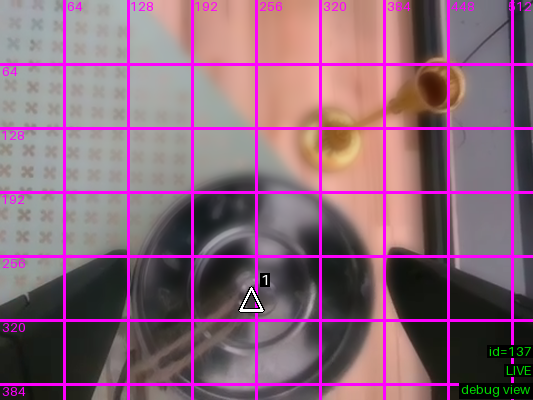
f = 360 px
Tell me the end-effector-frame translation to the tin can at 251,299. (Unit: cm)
0.4 to the left, 0.5 down and 1.0 back
